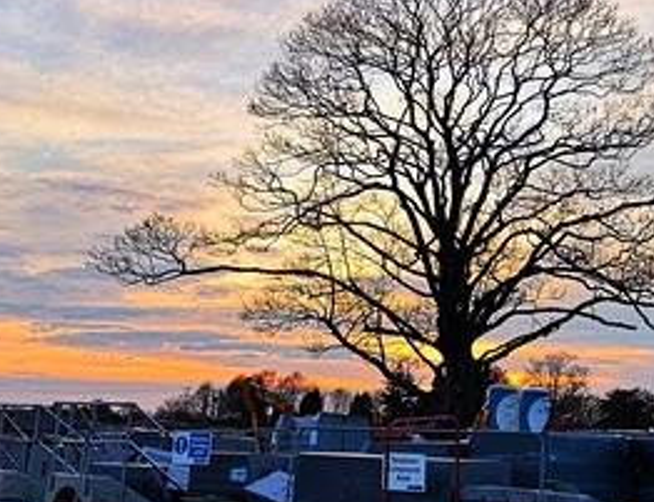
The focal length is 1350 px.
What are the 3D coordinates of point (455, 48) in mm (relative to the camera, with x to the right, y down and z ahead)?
(2690, -4226, 27974)

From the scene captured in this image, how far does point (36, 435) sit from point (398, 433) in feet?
16.0

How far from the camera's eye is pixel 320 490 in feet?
48.2

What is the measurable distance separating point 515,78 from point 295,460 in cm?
1543

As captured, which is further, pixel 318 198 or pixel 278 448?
pixel 318 198

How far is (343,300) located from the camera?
30636 mm

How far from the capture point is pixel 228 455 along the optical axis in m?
17.9

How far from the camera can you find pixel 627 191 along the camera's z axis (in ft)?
94.8

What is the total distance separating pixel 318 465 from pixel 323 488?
243mm

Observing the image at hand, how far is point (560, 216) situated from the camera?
96.6ft

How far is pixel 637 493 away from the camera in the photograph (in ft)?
53.5

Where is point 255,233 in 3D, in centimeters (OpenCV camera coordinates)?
(-151, -39, 2969)

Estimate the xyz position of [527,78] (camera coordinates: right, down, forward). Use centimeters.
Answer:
(427, -366, 2835)

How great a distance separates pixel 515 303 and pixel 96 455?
1271cm

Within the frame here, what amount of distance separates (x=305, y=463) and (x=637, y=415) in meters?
17.9

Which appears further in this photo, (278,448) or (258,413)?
(258,413)

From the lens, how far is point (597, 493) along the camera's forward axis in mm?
16399

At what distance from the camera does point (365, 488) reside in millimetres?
14336

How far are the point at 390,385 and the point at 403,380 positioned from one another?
35 centimetres

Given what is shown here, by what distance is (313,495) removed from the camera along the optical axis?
48.3 ft
